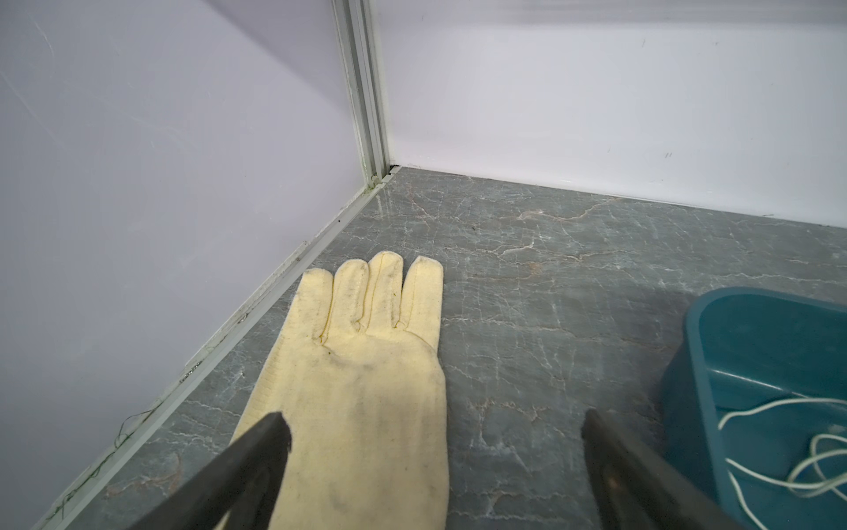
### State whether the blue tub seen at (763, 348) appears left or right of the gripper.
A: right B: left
A

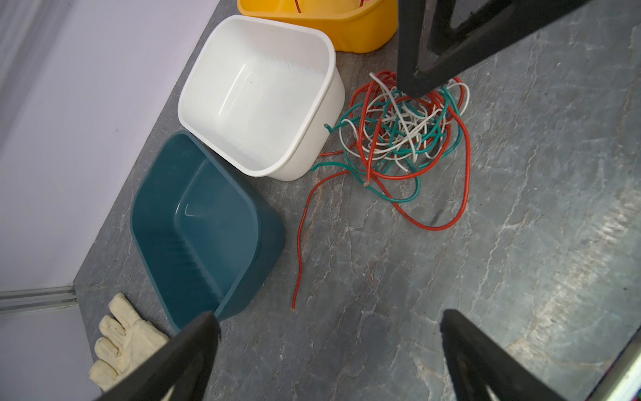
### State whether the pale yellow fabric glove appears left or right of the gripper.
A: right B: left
B

